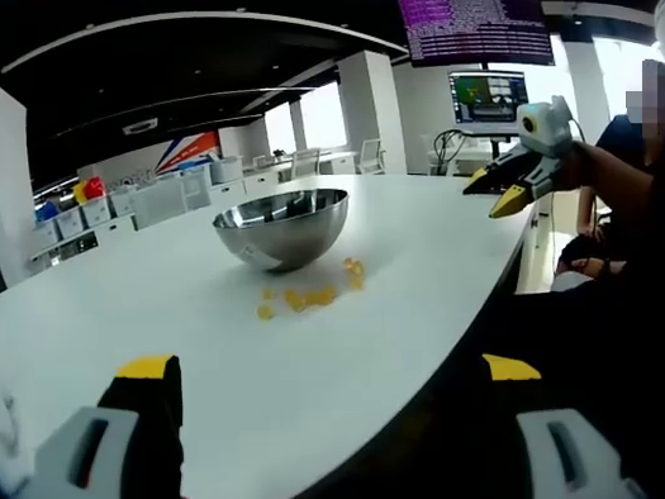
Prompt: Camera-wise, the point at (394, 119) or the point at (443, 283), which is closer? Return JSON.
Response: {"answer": "point at (443, 283)"}

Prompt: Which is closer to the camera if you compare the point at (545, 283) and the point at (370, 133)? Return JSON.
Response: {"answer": "point at (545, 283)"}

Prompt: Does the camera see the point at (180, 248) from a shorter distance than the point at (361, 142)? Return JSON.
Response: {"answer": true}

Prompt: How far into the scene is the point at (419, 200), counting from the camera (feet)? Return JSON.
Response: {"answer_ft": 2.1}

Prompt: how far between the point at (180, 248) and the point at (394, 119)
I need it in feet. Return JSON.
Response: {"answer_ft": 15.6}

